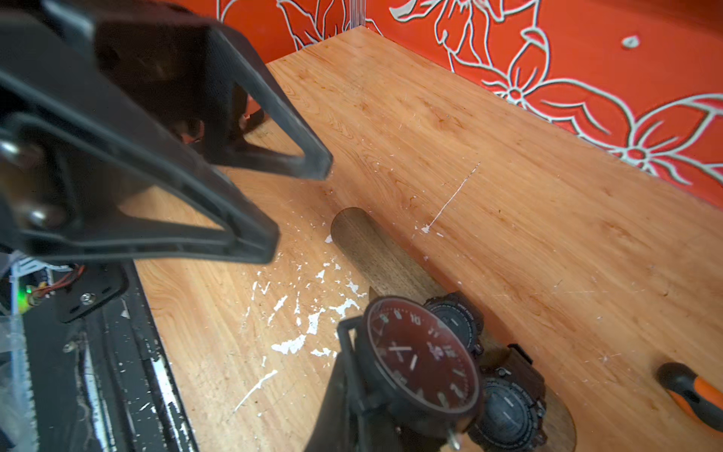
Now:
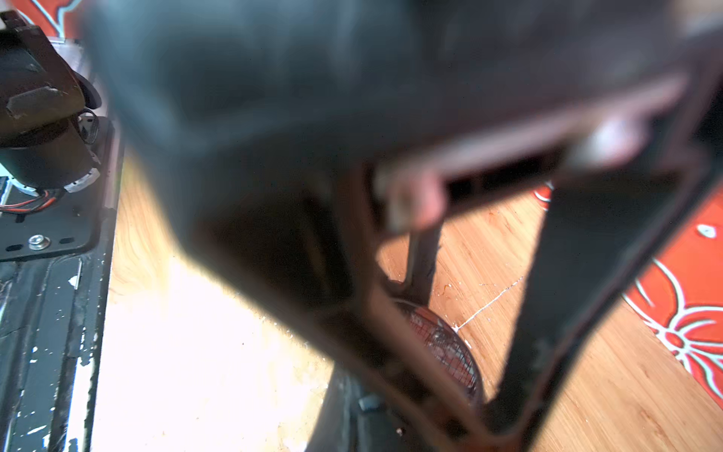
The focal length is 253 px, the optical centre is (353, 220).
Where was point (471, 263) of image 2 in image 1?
[430, 171]
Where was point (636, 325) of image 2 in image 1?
[596, 157]
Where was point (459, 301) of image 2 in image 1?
[425, 206]
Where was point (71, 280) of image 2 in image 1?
[123, 314]
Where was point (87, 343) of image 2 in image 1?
[152, 347]
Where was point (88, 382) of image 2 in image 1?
[164, 368]
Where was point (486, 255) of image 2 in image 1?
[443, 158]
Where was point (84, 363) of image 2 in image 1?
[156, 359]
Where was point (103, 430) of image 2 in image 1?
[186, 391]
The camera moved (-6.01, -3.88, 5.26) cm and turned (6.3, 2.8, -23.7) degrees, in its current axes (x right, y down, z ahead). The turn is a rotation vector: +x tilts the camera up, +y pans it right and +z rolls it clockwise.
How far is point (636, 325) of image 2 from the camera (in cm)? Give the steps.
Same point in image 1: (596, 157)
Lens distortion: small
With the camera's turn undone = (596, 157) rotated by (-6.3, -2.8, 23.7) degrees = (573, 282)
Parallax in x = 573 - 636 = -63 px
Pixels from centre = 573 - 353 = 220 px
Depth = (focal length * move right - pixels from centre * move ahead) / parallax = (253 * (-6.01) - 220 * 5.26) / (-63) = (-1520.53 - 1157.2) / (-63) = -2677.73 / (-63) = 42.5 cm
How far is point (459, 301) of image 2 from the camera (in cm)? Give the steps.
Same point in image 1: (425, 206)
Lens distortion: small
With the camera's turn undone = (425, 206) rotated by (-6.3, -2.8, 23.7) degrees = (406, 261)
Parallax in x = 406 - 459 = -53 px
Pixels from centre = 406 - 353 = 53 px
Depth = (focal length * move right - pixels from centre * move ahead) / parallax = (253 * (-6.01) - 53 * 5.26) / (-53) = (-1520.53 - 278.78) / (-53) = -1799.31 / (-53) = 33.9 cm
